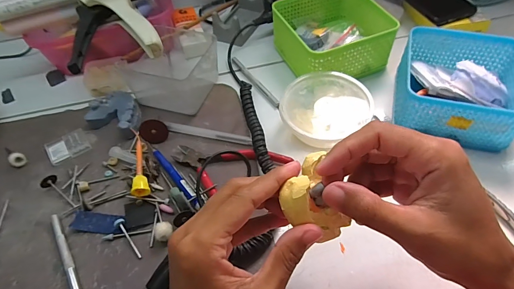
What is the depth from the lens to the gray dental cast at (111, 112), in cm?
39.3
